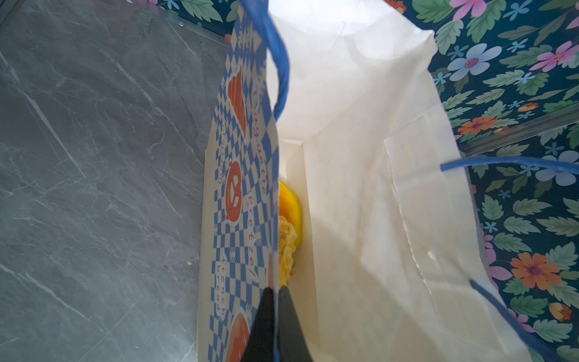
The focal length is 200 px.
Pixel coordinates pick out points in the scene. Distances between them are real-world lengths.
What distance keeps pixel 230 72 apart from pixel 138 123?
25.9 cm

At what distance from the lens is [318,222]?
0.28 metres

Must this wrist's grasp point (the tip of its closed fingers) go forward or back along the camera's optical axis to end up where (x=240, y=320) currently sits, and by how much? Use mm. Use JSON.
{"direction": "forward", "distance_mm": 28}

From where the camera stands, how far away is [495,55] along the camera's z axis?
1.392 ft

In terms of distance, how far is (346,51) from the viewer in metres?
0.16

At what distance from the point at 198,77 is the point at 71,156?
223 mm

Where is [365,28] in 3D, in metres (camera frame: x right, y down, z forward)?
(0.060, -0.100, 0.140)

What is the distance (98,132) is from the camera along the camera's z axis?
289mm

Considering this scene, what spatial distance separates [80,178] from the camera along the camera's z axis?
0.27 meters

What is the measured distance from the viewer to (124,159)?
293 mm

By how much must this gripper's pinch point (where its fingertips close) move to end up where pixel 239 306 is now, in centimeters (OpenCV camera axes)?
(-2.4, 2.1, 3.1)

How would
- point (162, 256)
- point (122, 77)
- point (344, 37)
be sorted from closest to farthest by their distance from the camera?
1. point (344, 37)
2. point (162, 256)
3. point (122, 77)

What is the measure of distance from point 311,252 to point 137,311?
23.4 centimetres

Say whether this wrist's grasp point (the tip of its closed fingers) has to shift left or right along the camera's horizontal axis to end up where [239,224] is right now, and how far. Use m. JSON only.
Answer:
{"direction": "left", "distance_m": 0.025}

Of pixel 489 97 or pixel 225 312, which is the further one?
pixel 489 97

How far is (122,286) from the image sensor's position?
0.26 metres

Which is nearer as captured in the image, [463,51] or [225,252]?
[225,252]

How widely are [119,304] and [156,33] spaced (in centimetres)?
41.1

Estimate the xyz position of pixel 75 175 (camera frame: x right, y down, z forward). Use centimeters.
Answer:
(-27.0, -0.8, 26.6)

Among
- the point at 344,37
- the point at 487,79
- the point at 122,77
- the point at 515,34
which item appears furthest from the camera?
the point at 487,79

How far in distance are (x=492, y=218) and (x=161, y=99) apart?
964mm

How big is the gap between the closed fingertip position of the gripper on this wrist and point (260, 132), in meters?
0.07

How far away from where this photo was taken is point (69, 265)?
242mm

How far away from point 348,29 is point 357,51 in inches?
0.86

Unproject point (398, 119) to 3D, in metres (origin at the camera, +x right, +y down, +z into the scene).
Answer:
(0.106, -0.053, 0.181)

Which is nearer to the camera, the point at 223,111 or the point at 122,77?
the point at 223,111

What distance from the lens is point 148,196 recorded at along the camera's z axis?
0.960 ft
